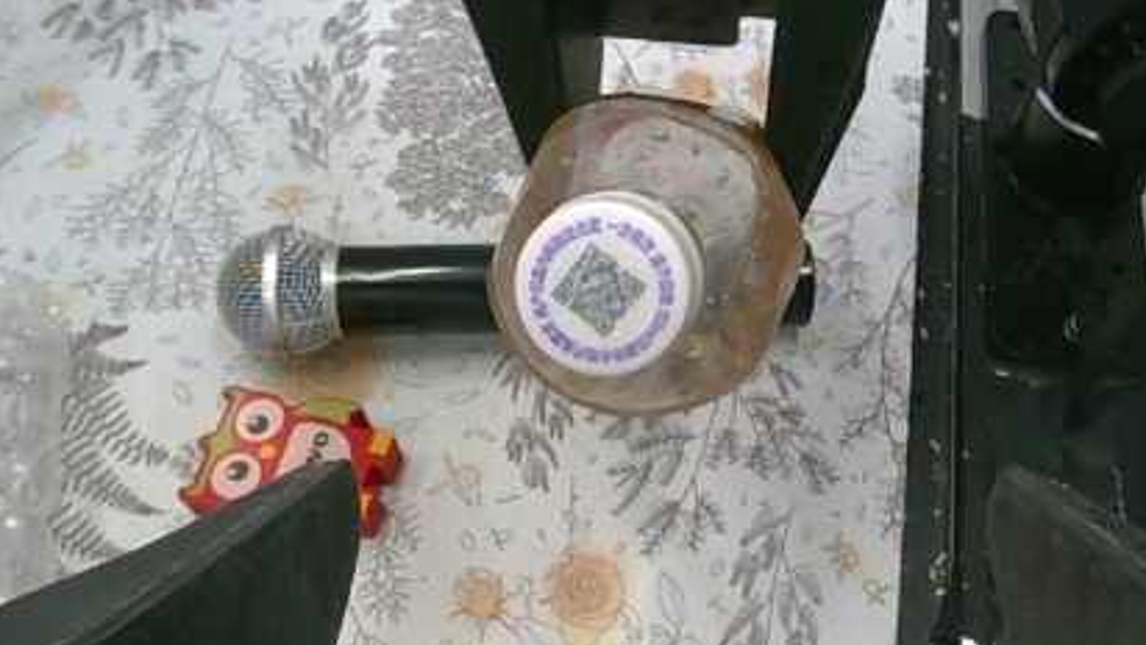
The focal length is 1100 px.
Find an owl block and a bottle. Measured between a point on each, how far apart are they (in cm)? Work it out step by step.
Owl block: at (265, 435), depth ≈ 40.4 cm
Bottle: at (646, 259), depth ≈ 17.6 cm
Difference in the image plane ≈ 15.6 cm
Depth difference = 40.4 - 17.6 = 22.8 cm
Straight-line distance = √(difference in the image plane² + depth difference²) = √(15.6² + 22.8²) = 27.6 cm
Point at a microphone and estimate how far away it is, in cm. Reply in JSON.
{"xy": [296, 293], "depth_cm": 40.3}
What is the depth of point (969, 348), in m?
0.460
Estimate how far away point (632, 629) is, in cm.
39.4
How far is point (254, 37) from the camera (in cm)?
52.3
